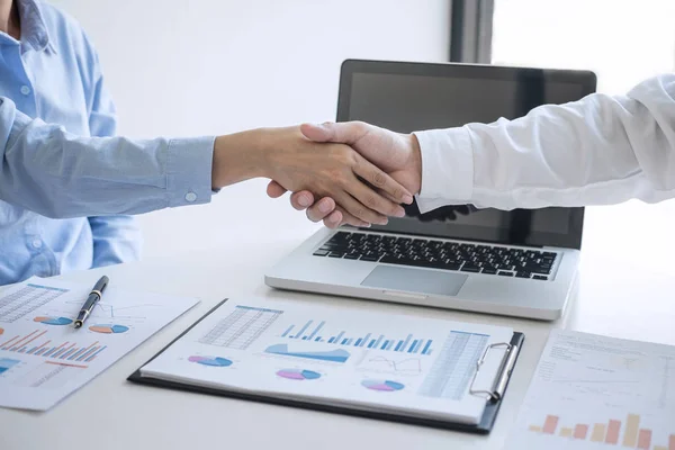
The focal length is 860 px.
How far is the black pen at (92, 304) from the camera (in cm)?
110.4
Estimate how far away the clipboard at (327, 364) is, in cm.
85.2
